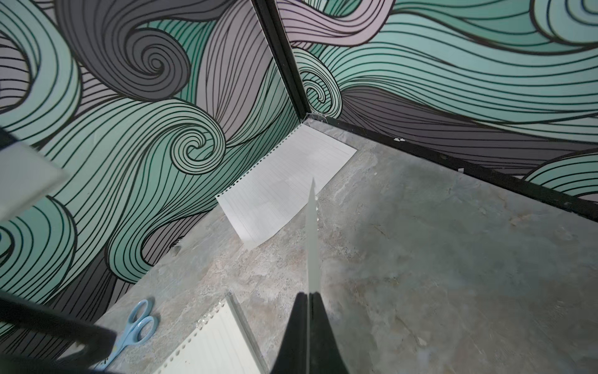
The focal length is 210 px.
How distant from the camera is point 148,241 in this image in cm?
43.2

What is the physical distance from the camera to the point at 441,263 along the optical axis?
25.5cm

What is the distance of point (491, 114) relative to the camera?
0.260 m

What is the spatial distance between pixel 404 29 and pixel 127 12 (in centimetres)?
38.6

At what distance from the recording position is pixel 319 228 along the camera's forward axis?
0.330 meters

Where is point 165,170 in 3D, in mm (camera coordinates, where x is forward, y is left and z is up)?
(407, 264, 25)

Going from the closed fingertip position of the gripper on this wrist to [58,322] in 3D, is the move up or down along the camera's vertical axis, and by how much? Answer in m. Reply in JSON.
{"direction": "down", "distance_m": 0.033}

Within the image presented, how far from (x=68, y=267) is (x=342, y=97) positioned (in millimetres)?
576

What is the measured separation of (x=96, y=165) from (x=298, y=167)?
13.28 inches

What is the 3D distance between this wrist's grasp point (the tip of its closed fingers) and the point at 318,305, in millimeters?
14

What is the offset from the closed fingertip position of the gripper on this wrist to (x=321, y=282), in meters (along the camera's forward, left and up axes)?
(0.186, -0.026, -0.071)

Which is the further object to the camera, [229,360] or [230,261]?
[230,261]

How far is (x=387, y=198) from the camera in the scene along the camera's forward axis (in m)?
0.328

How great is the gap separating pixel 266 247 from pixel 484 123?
344 mm

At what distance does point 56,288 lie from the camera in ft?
1.199

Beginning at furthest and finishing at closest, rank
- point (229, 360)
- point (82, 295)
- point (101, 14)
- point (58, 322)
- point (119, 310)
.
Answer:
point (82, 295)
point (119, 310)
point (101, 14)
point (229, 360)
point (58, 322)

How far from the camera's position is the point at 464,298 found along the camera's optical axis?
229 millimetres

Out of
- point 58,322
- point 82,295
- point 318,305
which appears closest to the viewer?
point 318,305

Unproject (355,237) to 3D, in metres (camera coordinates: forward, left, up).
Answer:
(0.305, -0.078, -0.071)

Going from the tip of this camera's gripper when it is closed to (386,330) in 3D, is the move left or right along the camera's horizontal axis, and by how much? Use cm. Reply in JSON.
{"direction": "right", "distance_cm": 9.2}

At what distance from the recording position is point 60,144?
305mm

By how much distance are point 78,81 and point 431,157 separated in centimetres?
54.0

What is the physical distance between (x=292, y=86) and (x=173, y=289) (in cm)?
44.4

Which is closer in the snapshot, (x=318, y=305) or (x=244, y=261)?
(x=318, y=305)

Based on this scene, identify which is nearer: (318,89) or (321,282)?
(321,282)

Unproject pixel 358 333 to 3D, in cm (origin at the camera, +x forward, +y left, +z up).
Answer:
(23.7, -6.4, -15.6)

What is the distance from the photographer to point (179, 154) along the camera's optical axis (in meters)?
0.411
